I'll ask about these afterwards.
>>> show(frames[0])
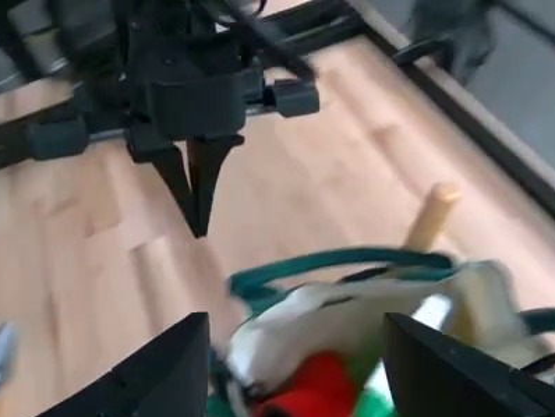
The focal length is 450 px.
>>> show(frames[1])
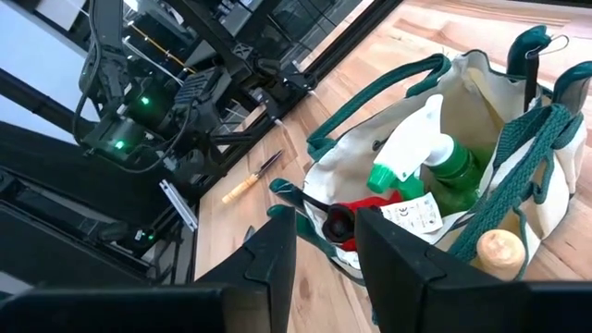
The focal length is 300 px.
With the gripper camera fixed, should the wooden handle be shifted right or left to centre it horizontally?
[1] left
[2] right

1

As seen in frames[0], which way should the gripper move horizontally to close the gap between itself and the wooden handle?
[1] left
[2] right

2

